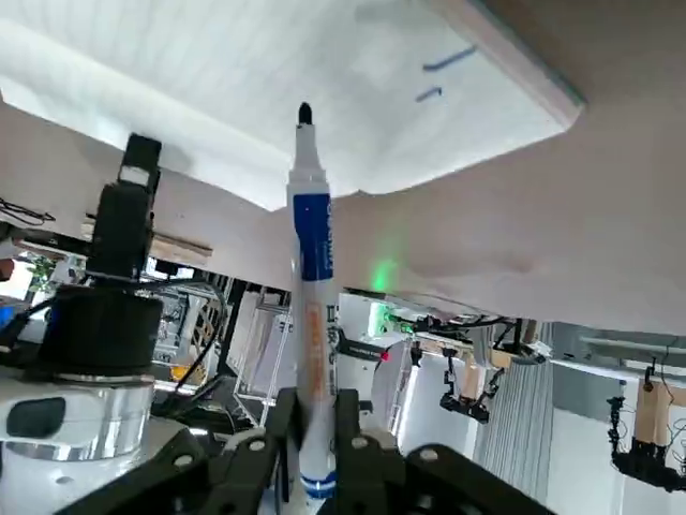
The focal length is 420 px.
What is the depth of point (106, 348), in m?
0.286
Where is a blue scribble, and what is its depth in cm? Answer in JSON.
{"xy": [470, 50], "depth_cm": 13.2}
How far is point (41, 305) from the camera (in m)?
0.290
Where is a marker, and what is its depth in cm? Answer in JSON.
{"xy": [315, 294], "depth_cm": 13.0}
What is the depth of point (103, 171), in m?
0.429
